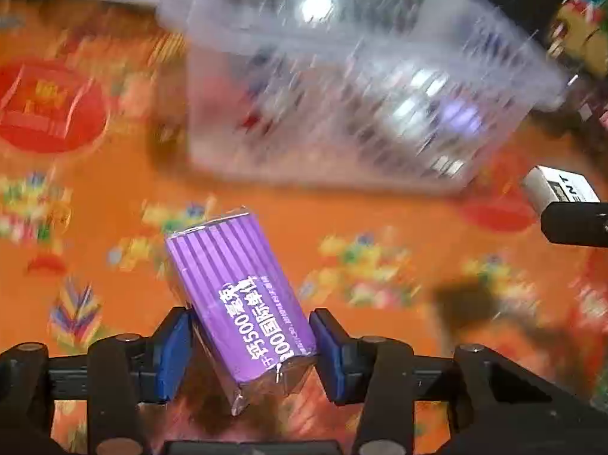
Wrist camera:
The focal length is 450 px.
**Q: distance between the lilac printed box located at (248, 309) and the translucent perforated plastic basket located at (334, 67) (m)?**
Just about 0.159 m.

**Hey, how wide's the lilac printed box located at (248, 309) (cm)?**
About 3.1 cm across.

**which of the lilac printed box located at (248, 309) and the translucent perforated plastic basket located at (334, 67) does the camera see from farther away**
It's the translucent perforated plastic basket.

